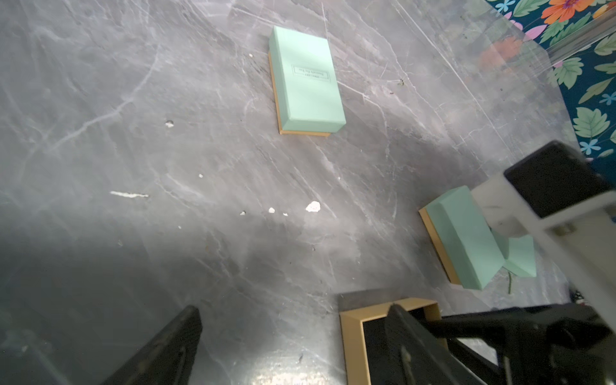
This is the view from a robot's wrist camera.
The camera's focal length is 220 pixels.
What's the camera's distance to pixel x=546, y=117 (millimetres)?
430
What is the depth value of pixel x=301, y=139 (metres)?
0.188
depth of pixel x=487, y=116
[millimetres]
332
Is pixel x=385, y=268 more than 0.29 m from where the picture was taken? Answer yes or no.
No.
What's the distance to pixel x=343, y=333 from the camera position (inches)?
6.1
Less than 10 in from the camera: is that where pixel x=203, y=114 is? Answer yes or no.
Yes.
